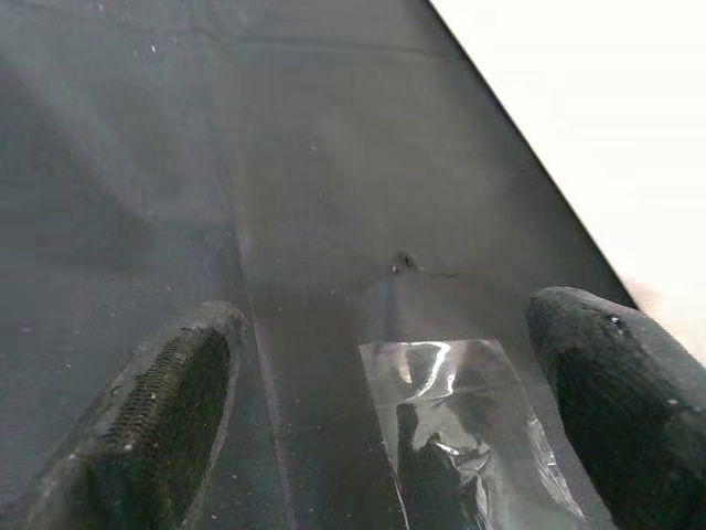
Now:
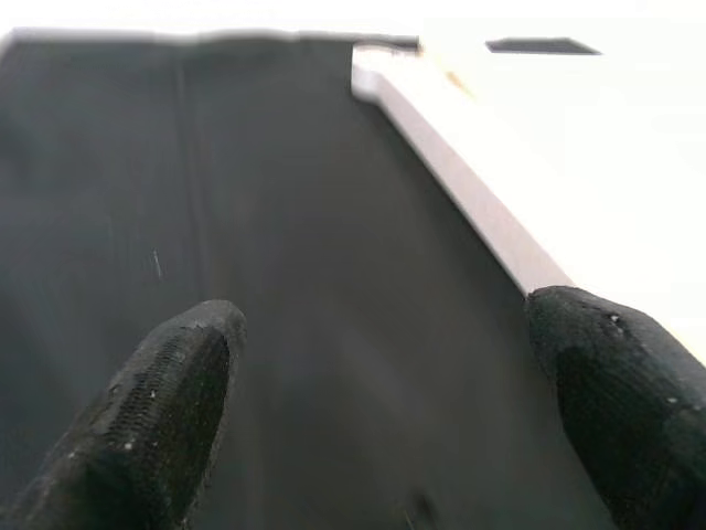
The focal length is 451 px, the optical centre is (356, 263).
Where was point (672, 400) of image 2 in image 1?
on the gripper
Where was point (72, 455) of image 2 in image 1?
on the gripper
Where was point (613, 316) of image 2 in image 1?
on the gripper
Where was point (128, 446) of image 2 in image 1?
on the gripper
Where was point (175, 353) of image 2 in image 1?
on the gripper
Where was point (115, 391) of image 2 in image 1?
on the gripper
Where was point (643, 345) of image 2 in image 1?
on the gripper
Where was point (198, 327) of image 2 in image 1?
on the gripper
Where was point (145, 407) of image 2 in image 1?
on the gripper
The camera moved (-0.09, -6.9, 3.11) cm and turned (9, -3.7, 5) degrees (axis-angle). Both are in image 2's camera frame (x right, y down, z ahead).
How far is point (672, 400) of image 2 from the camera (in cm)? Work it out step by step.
Same point in image 1: it moves with the camera, so can't triangulate
Estimated depth ~ 6.1 cm
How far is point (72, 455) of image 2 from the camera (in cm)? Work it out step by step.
Same point in image 1: it moves with the camera, so can't triangulate
Estimated depth ~ 5.7 cm
